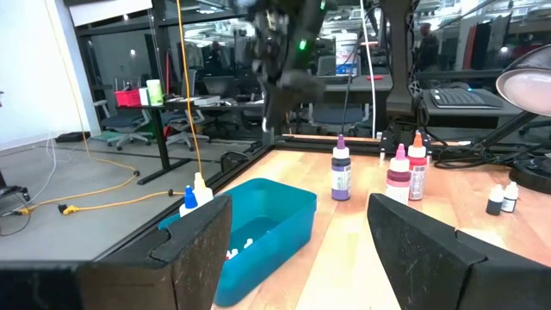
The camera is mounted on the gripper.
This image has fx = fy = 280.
How much more remote from the camera is the spot at pixel [128, 187] than the spot at pixel [34, 291]?

2.78 m.

Please verify whether the lens is less than 4 m from the spot at pixel [510, 46]. (Y/N)

Y.

Where along the depth axis is the spot at pixel [126, 170], counting from the camera?

3.22 m.

In terms of depth, which comes first from the camera: the spot at pixel [504, 192] or the spot at pixel [89, 73]?

The spot at pixel [504, 192].

camera to the spot at pixel [82, 119] distance pls

4.47 m.

How far off is the spot at pixel [128, 187] from the spot at pixel [89, 73]?

2.78 m.

Judging from the image, how far is the spot at pixel [510, 46] from the spot at pixel [504, 192]?

3.42 m.

